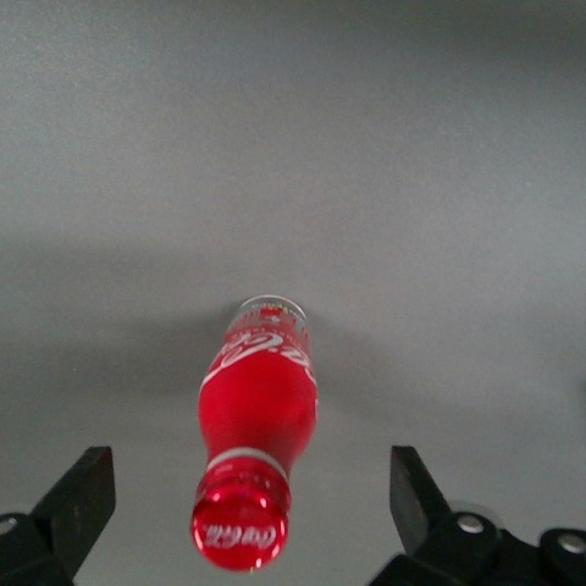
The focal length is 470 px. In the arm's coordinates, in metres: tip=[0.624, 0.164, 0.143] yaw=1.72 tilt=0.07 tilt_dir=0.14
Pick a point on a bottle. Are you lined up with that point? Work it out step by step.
Bottle: pixel (256, 409)
Where the gripper would land: (247, 455)
Gap right in the picture: about 0.002 m
Gap up in the picture: about 0.008 m
Picture right, in the arm's axes = (cos(yaw), sin(yaw)) = (cos(1.72), sin(1.72)) = (-0.149, 0.989)
Picture up, in the arm's axes = (-sin(yaw), cos(yaw)) = (-0.989, -0.149)
Move = gap right * picture right + gap up * picture up = 0.002 * (-0.149, 0.989) + 0.008 * (-0.989, -0.149) = (-0.008, 0.001) m
Target = tip + move = (0.624, 0.164) + (-0.008, 0.001) = (0.616, 0.165) m
Length of the move = sqrt((-0.008)^2 + 0.001^2) = 0.008 m
Lined up (within 0.02 m)? 0.008 < 0.02, so yes
